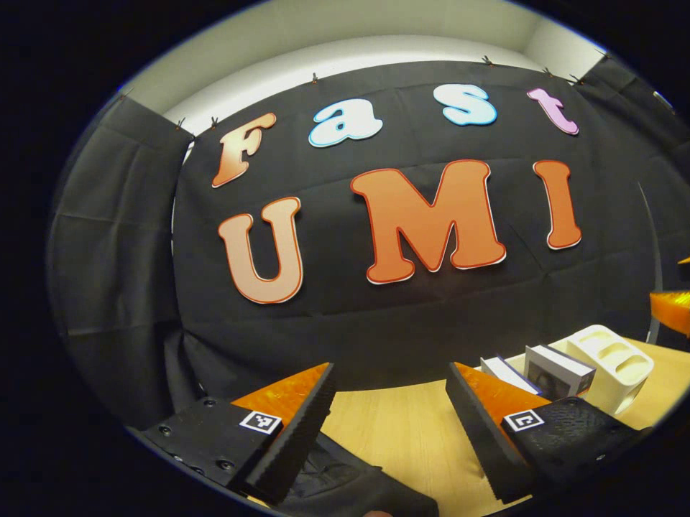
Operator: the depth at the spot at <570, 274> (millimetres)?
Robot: 451 millimetres
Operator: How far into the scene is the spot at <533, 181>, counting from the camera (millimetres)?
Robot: 471 millimetres
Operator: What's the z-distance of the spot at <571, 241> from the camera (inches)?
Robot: 17.5 inches
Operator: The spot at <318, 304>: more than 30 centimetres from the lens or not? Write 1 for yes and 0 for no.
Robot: 1
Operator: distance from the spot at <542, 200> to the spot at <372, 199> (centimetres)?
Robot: 51.1 centimetres
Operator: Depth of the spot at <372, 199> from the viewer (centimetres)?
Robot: 59.7 centimetres
